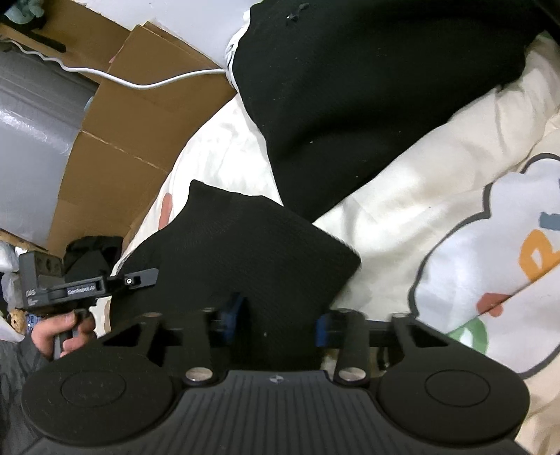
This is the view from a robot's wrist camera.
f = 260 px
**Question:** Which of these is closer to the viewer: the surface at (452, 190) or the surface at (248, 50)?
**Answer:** The surface at (452, 190)

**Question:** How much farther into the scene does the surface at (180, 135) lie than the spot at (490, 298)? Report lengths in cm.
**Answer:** 32.9 cm

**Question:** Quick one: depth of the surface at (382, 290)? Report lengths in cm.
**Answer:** 13.3 cm

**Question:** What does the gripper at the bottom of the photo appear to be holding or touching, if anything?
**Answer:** The gripper appears to be touching or holding a piece of dark cloth.

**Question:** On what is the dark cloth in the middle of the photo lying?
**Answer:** On pale printed fabric.

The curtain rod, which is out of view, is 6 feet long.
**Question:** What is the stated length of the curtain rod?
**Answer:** The curtain rod is stated to be 6 feet long.

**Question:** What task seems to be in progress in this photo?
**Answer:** Dark cloth items seem to be being handled with grippers, possibly to fold or arrange them.

